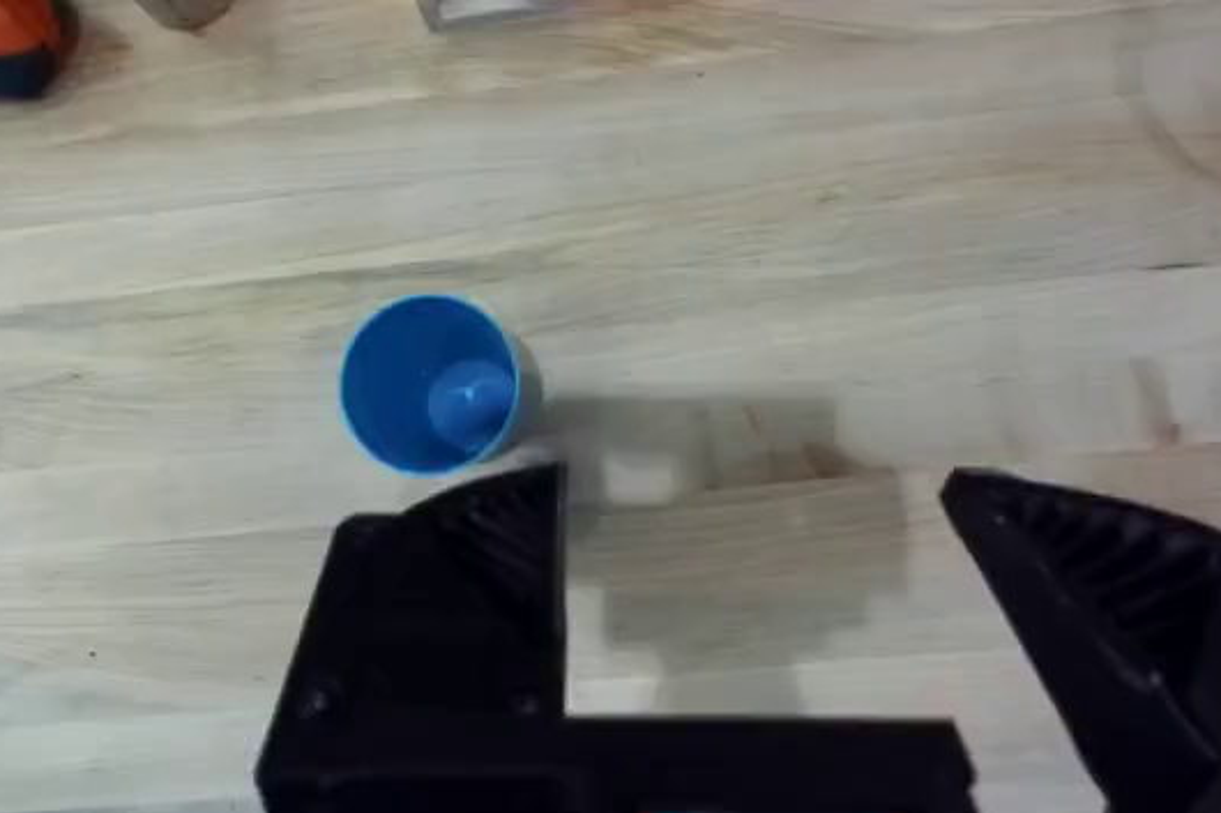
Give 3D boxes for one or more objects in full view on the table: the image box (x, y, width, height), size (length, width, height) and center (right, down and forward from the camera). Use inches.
- blue plastic cup: [341, 295, 191, 179], [2.9, 2.5, 3.8], [-3.2, -0.2, 15.8] in

